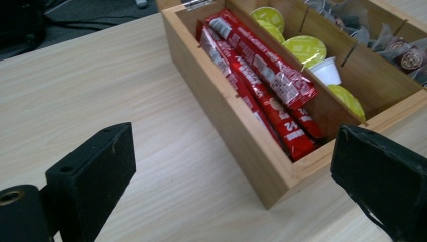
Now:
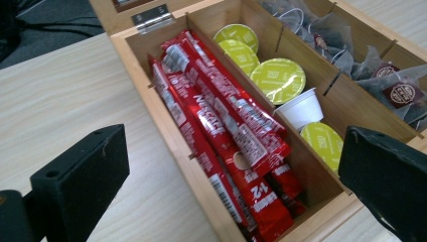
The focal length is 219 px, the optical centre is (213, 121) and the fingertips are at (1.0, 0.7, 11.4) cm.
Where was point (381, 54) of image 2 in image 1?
[393, 33]
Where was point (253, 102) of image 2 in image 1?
[284, 62]
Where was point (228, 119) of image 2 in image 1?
[266, 70]
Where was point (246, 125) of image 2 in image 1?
[282, 72]
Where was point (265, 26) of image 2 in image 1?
[291, 9]
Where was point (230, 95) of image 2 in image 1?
[268, 51]
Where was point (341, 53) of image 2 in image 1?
[358, 32]
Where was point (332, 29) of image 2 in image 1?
[350, 13]
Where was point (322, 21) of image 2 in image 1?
[342, 6]
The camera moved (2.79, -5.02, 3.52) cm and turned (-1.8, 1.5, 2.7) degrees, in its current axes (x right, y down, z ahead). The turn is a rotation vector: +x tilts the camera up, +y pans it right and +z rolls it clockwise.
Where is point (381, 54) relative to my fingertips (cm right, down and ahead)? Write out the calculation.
Same point in image 1: (393, 33)
Lens distortion: small
Corrected for the turn = (393, 33) rotated by (1.8, -1.5, -2.7) degrees = (382, 19)
Parallax in y = 19 - 54 = -35 px
Pixels from centre = 19 - 121 = -102 px
Depth = (focal length · move down - pixels from centre · move ahead) / parallax = (219 · (-5.02) - (-102) · 3.52) / (-35) = (-1099.38 - (-359.04)) / (-35) = -740.34 / (-35) = 21.2 cm
Right of the camera = (x - centre x) · depth / focal length = (381 - 213) · 21.2 / 219 = 16.3 cm
Down from the camera = (y - centre y) · depth / focal length = (54 - 121) · 21.2 / 219 = -6.5 cm
Offset = (right, down, depth) - fingertips = (16.3, -6.5, 21.2) - (1.0, 0.7, 11.4) = (15.3, -7.2, 9.8) cm
Is that point where the fingertips would close? no
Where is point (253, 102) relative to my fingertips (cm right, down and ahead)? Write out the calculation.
Same point in image 1: (284, 62)
Lens distortion: small
Corrected for the turn = (284, 62) rotated by (1.8, -1.5, -2.7) degrees = (275, 52)
Parallax in y = 52 - 102 = -50 px
Pixels from centre = 52 - 121 = -69 px
Depth = (focal length · move down - pixels from centre · move ahead) / parallax = (219 · (-5.02) - (-69) · 3.52) / (-50) = (-1099.38 - (-242.88)) / (-50) = -856.5 / (-50) = 17.1 cm
Right of the camera = (x - centre x) · depth / focal length = (253 - 213) · 17.1 / 219 = 3.1 cm
Down from the camera = (y - centre y) · depth / focal length = (102 - 121) · 17.1 / 219 = -1.5 cm
Offset = (right, down, depth) - fingertips = (3.1, -1.5, 17.1) - (1.0, 0.7, 11.4) = (2.1, -2.2, 5.7) cm
Is that point where the fingertips would close? no
